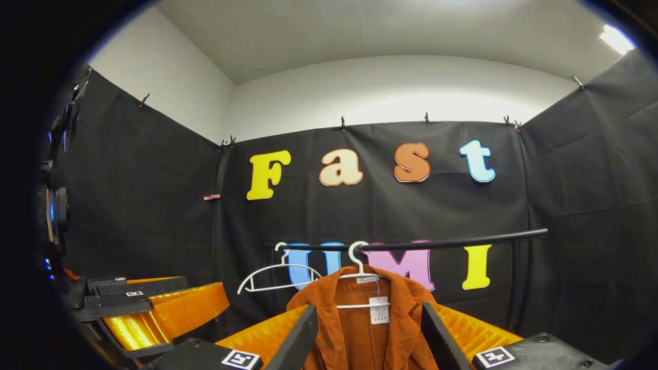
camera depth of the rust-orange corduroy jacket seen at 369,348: 43.7 cm
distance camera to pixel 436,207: 98.8 cm
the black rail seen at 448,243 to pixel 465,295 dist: 76.7 cm
